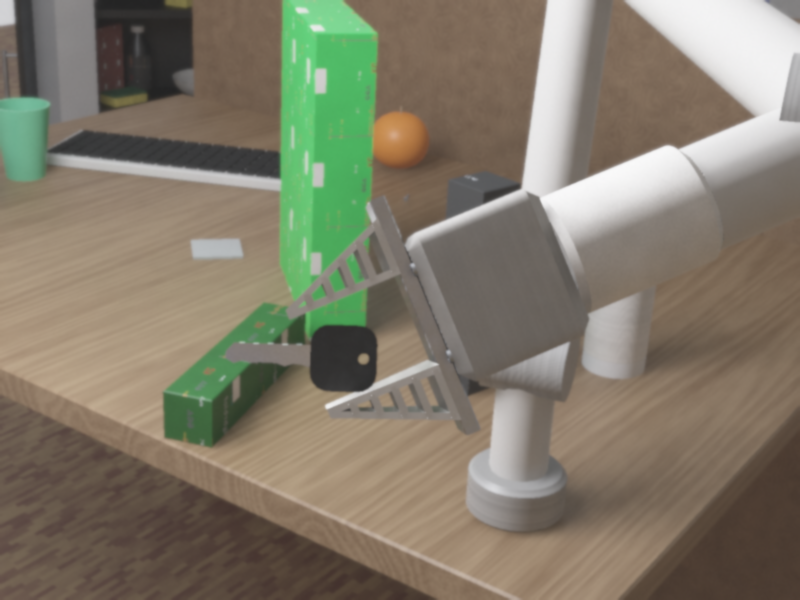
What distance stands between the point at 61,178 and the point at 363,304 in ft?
1.95

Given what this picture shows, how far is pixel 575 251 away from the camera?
443mm

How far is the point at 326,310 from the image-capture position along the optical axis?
1.14m

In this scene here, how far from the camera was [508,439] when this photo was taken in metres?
0.86

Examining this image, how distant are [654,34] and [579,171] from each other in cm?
79.0

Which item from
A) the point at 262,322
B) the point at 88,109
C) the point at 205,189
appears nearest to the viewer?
the point at 262,322

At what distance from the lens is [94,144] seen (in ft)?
5.42

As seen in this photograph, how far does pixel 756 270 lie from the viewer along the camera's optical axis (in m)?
1.38

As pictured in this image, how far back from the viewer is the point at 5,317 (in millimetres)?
1168

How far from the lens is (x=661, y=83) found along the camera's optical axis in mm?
1552

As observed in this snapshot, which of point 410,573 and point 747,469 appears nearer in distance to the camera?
point 410,573

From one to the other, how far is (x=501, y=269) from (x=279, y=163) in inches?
47.11

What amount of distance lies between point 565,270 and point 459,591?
435 mm

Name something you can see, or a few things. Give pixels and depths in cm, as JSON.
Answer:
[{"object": "key", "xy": [322, 357], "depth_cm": 45.6}, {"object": "cup", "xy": [24, 137], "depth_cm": 151.9}]

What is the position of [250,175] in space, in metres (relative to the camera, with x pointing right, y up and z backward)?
(-0.189, 0.158, -1.566)

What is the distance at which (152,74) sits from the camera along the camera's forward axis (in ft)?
10.38

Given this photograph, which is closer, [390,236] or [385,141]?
[390,236]

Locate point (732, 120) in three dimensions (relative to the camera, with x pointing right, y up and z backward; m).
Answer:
(0.407, 0.220, -1.512)
